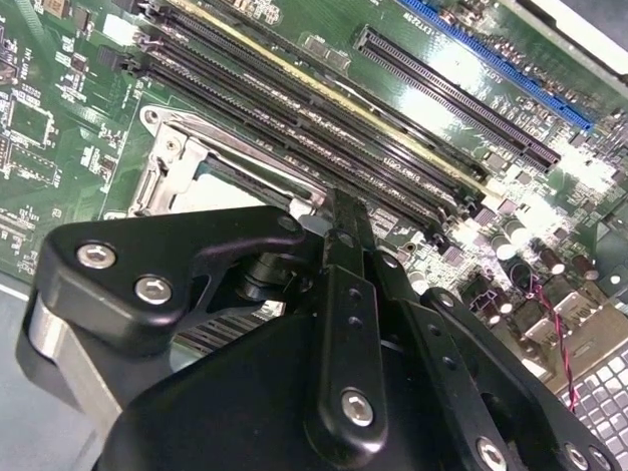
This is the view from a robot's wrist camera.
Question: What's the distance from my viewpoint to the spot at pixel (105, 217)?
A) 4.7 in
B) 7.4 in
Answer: B

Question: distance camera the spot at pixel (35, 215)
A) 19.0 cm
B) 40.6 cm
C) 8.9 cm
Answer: A

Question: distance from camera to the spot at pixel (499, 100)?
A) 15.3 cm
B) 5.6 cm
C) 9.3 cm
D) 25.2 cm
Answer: A

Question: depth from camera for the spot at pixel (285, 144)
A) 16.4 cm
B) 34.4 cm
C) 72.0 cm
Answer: A

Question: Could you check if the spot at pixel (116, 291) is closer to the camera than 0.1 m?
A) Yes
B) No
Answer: A

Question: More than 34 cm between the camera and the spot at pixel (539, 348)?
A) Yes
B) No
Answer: B

